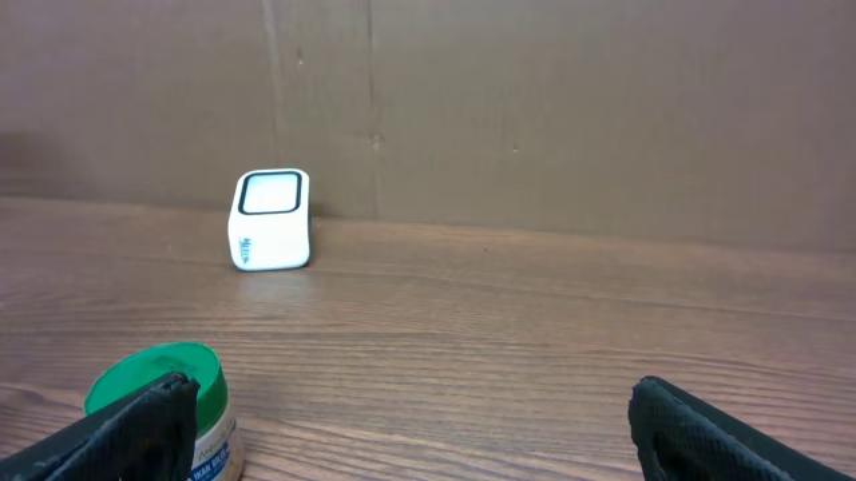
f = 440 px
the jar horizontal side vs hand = left
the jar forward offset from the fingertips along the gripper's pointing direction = 13.0 centimetres
